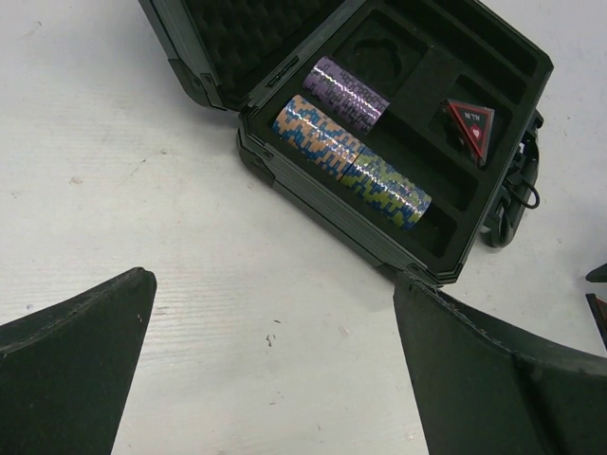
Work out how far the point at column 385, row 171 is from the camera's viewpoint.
31.8 cm.
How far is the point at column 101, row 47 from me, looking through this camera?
35.3 cm.
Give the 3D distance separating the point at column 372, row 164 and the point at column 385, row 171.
1.2 cm.
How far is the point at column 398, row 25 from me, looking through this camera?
40.7 cm.
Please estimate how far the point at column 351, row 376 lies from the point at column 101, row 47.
35.1 cm.
